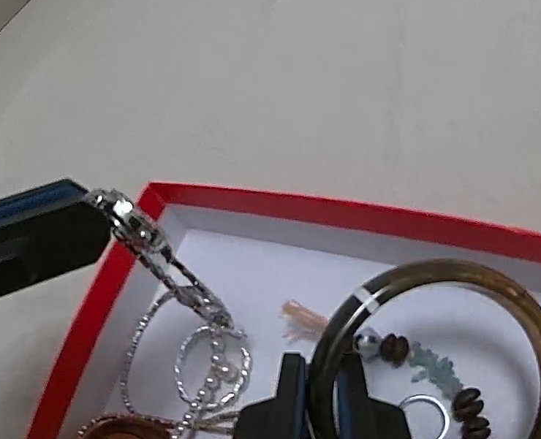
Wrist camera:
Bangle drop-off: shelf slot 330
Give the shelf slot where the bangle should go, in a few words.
Shelf slot 330
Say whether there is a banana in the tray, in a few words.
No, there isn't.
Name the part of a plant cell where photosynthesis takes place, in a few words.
The chloroplast
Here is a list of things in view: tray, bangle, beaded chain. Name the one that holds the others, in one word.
Tray
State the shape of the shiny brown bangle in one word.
Round
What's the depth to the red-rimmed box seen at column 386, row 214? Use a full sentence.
Judging by eye, the red-rimmed box seen at column 386, row 214 is 0.150 metres from the camera.
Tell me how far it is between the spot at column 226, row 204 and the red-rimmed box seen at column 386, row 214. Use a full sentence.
A straight line from the spot at column 226, row 204 to the red-rimmed box seen at column 386, row 214 would be 0.072 metres long.
